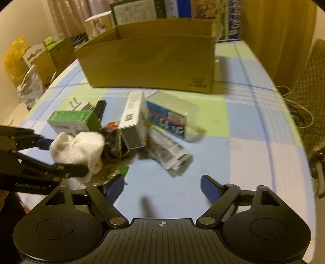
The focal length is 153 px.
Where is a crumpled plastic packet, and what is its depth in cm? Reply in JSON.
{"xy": [168, 154], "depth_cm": 21.0}
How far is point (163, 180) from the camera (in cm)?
21.3
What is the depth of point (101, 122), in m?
0.302
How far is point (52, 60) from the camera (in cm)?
88.4
